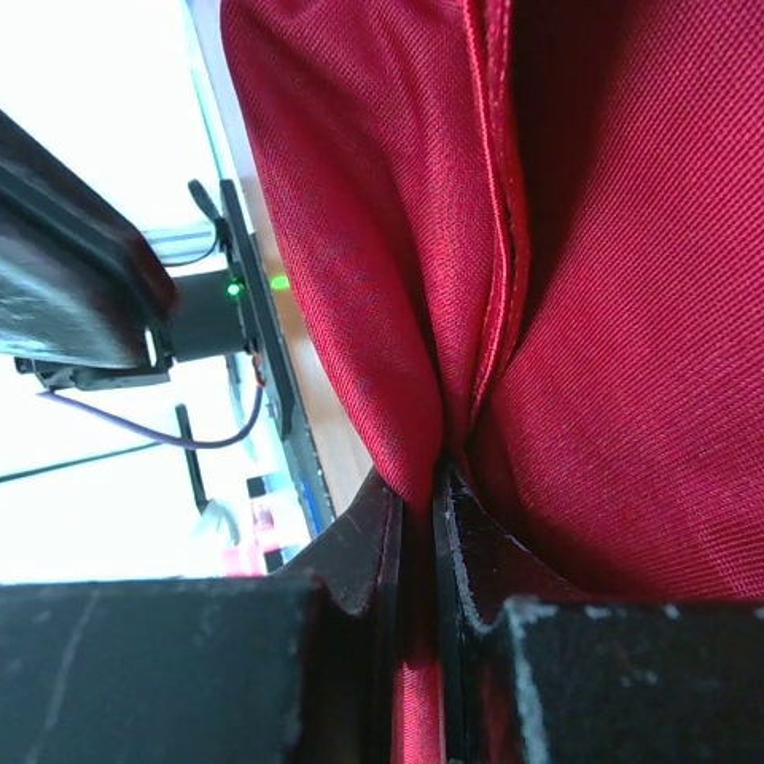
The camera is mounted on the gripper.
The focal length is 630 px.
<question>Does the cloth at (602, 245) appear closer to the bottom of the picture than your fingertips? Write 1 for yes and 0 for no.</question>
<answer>0</answer>
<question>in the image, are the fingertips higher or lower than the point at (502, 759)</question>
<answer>higher</answer>
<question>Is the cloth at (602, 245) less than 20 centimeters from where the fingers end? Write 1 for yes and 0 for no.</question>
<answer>1</answer>
